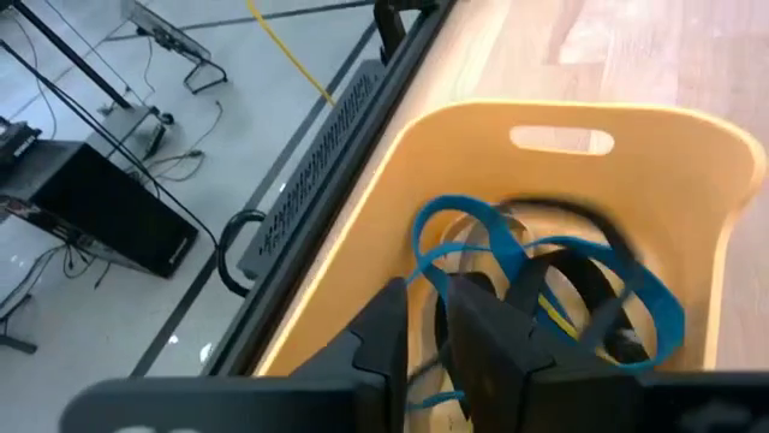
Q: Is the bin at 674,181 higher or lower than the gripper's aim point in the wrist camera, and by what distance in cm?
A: 1.5 up
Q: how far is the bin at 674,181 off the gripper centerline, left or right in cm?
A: 11.4 right
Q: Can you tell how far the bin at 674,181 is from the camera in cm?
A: 16.7
